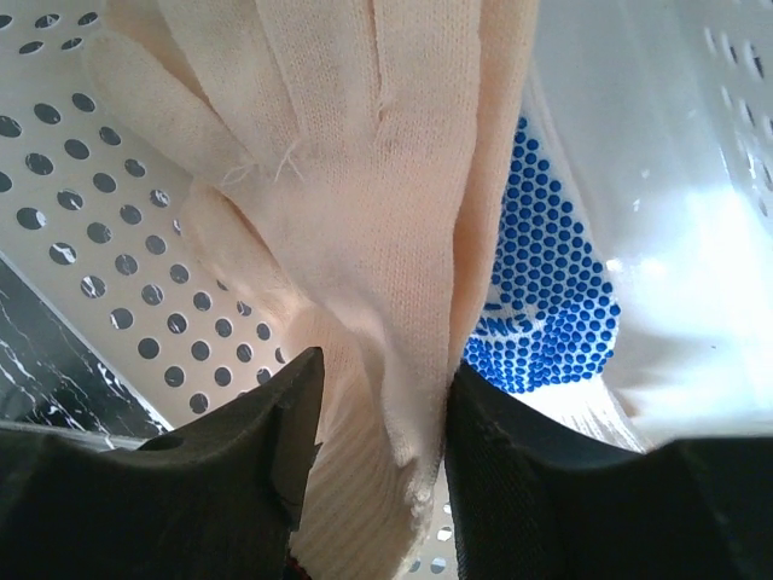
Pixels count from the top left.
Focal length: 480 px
Which is the closer one to the gripper tips, the cream glove located at (362, 206) or the basket located at (97, 242)? Format: JSON
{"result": "cream glove"}
Horizontal alignment with the blue-dotted glove located at (544, 290) requires moving which way, left or right? Format: JSON
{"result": "right"}
What is the depth value of the blue-dotted glove located at (544, 290)? Report lengths in inches. Format: JSON
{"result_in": 5.6}
